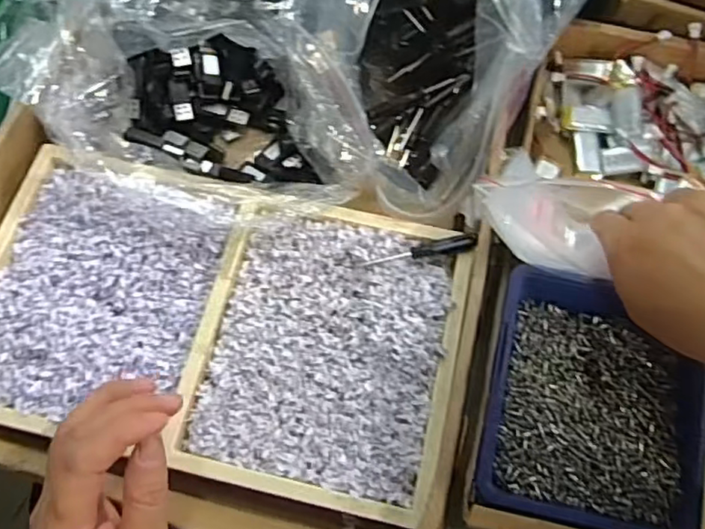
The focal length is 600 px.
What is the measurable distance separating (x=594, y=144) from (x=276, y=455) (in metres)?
0.331

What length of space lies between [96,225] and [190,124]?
11.5cm

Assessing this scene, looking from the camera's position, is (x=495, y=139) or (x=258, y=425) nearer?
(x=258, y=425)

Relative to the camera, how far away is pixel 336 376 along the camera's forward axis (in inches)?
15.25

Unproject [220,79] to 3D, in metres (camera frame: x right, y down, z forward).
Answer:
(-0.103, -0.144, 0.466)

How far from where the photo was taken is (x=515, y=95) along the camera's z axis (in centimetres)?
40.8

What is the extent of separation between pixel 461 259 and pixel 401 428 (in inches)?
4.80

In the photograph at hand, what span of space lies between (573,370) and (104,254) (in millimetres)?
322

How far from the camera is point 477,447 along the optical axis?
13.44 inches

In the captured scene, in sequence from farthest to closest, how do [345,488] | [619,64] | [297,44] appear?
[619,64], [297,44], [345,488]

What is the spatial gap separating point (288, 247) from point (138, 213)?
10.7 centimetres

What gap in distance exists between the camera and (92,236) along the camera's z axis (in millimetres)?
409

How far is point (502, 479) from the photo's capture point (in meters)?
0.343

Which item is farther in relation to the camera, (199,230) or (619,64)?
(619,64)

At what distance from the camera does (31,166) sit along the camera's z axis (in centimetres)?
43.3

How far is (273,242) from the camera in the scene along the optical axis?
42.7 centimetres

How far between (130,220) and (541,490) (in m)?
0.317

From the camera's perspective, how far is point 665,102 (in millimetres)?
447

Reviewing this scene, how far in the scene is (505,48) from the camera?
0.400 metres

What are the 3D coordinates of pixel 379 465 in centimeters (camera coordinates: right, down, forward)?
(1.6, 12.2, 36.0)

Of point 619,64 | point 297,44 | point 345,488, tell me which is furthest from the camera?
point 619,64

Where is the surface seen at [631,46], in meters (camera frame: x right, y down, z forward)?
(0.211, -0.165, 0.455)

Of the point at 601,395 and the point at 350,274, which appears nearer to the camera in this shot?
the point at 601,395
